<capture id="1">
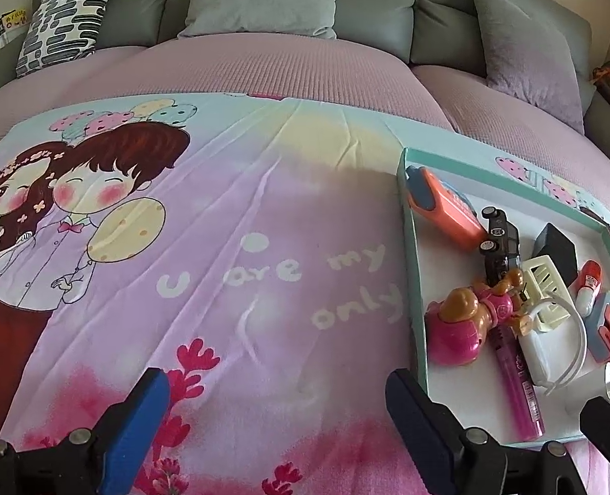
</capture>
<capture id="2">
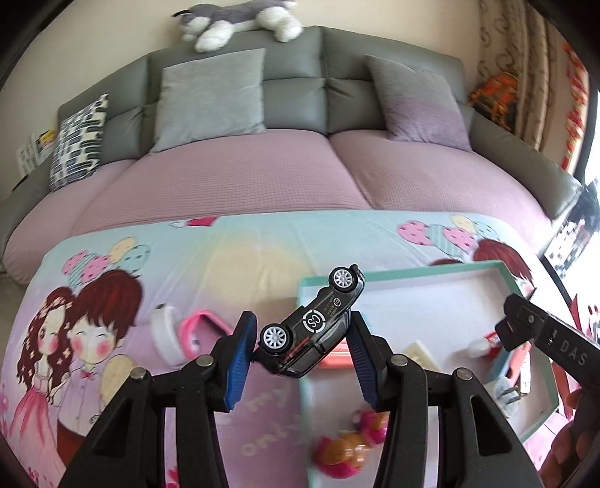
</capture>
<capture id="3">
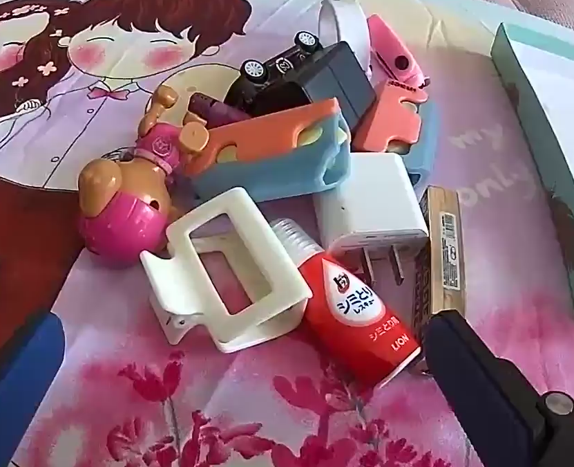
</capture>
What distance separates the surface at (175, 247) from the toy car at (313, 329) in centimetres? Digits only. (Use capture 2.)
27.4
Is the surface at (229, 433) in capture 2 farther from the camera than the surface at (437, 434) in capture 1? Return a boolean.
true
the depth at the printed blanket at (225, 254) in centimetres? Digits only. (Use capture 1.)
19.9
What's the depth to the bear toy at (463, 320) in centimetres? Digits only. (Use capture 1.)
14.0
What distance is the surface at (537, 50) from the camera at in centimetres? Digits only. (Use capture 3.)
27.7
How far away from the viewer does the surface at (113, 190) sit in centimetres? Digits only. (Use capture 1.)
22.9
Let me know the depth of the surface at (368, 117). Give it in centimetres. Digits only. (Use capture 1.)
35.1
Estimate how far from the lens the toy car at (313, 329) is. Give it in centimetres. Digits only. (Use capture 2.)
9.5
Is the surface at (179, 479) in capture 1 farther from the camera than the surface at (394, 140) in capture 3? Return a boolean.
false
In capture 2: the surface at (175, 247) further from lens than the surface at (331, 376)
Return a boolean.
true
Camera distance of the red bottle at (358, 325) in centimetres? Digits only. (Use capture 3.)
14.0
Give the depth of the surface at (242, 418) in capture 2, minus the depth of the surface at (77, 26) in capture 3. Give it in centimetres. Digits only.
-10.0
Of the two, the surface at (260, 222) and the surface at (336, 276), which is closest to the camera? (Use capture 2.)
surface at (336, 276)
